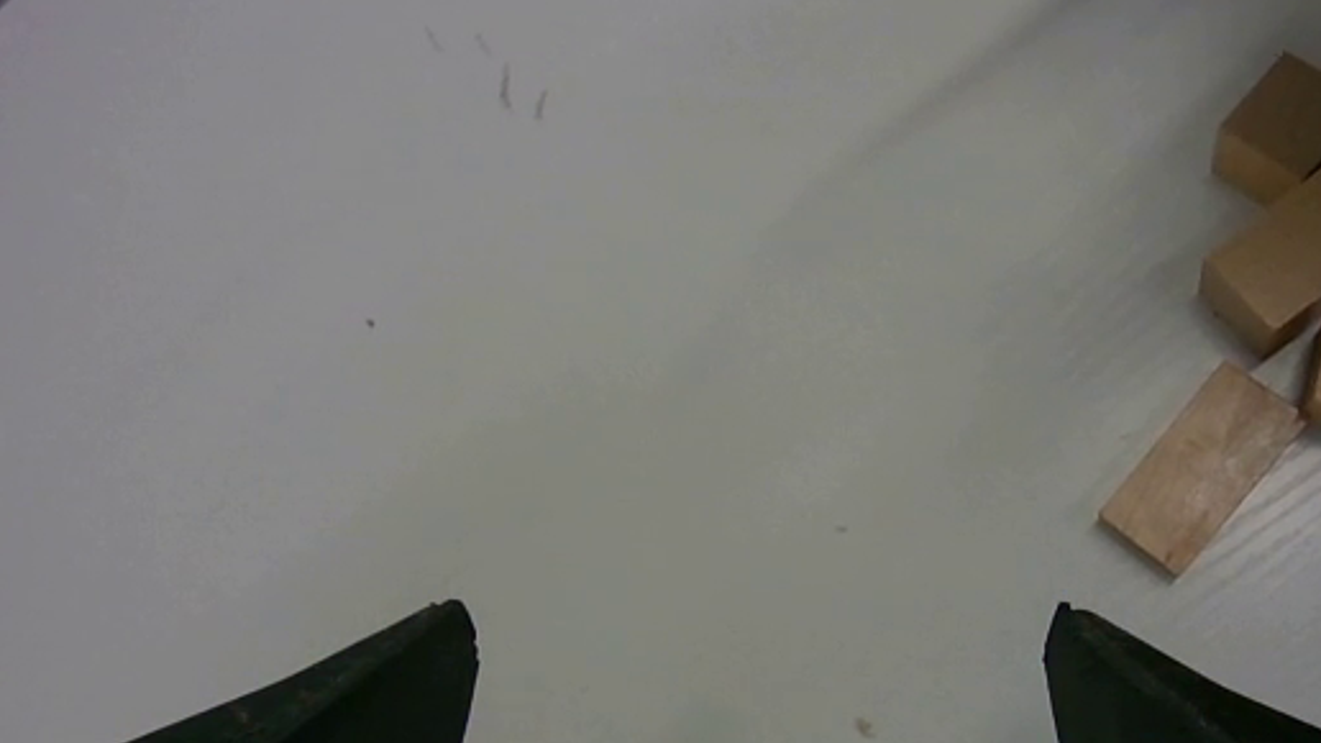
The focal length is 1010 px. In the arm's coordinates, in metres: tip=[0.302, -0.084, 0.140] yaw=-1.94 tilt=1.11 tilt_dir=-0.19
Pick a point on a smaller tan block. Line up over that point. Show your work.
Smaller tan block: at (1299, 111)
Spot straight below the gripper: (936, 673)
Offset right in the picture ≈ 0.100 m
Offset up in the picture ≈ 0.129 m
Picture right, in the arm's axes = (cos(yaw), sin(yaw)) = (cos(-1.94), sin(-1.94)) = (-0.361, -0.933)
Picture up, in the arm's axes = (-sin(yaw), cos(yaw)) = (0.933, -0.361)
Move = offset right × picture right + offset up × picture up = 0.100 × (-0.361, -0.933) + 0.129 × (0.933, -0.361) = (0.084, -0.140) m
New position = tip + move = (0.302, -0.084) + (0.084, -0.140) = (0.386, -0.224) m
Length of the move = √(0.084² + (-0.140)²) = 0.163 m
Lined up to begin with (within 0.02 m)? 0.163 ≥ 0.02, so no
